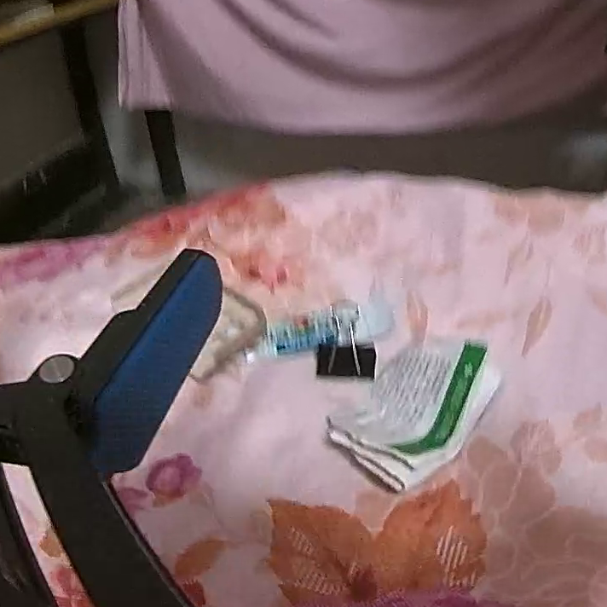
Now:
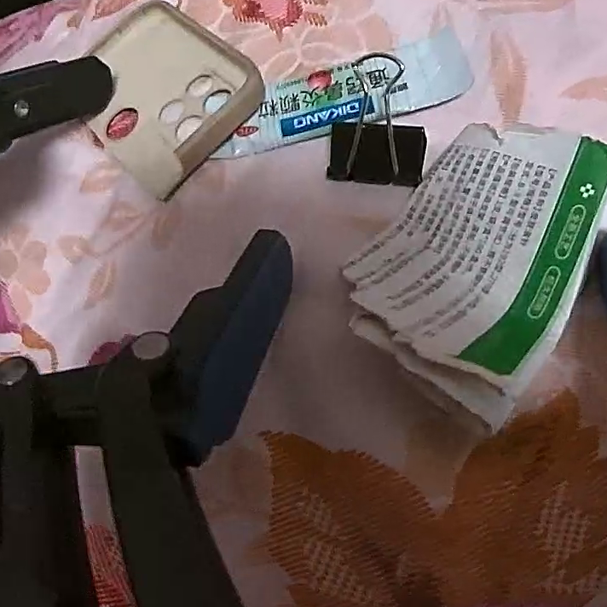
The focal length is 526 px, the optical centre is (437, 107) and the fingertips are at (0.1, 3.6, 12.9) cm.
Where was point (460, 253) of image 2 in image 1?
[394, 405]
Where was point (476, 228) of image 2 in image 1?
[406, 394]
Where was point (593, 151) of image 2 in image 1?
[472, 349]
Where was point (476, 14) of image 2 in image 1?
[398, 280]
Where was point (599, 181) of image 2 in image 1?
[476, 363]
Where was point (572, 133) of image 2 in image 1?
[459, 341]
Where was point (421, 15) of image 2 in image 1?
[364, 282]
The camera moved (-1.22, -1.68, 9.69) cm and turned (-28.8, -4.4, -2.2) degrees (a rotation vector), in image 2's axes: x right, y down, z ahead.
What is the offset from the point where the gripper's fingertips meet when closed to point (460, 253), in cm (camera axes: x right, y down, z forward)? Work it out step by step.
In image 1: (394, 405)
Lens distortion: too large to triangulate
Depth by eye ≈ 11.7 cm
Right of the camera = (x - centre x) · depth / focal length = (460 - 437) · 11.7 / 526 = 0.5 cm
Down from the camera = (y - centre y) · depth / focal length = (253 - 107) · 11.7 / 526 = 3.2 cm
Offset = (right, down, depth) - fingertips = (0.5, 3.2, 11.7) - (0.1, 3.6, 12.9) = (0.4, -0.4, -1.2) cm
Between the fingers? yes
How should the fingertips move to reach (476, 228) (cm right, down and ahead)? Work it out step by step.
In image 1: (406, 394)
Lens distortion: too large to triangulate
Depth by eye ≈ 12.0 cm
Right of the camera = (x - centre x) · depth / focal length = (476 - 437) · 12.0 / 526 = 0.9 cm
Down from the camera = (y - centre y) · depth / focal length = (228 - 107) · 12.0 / 526 = 2.8 cm
Offset = (right, down, depth) - fingertips = (0.9, 2.8, 12.0) - (0.1, 3.6, 12.9) = (0.8, -0.8, -0.9) cm
Between the fingers? maybe
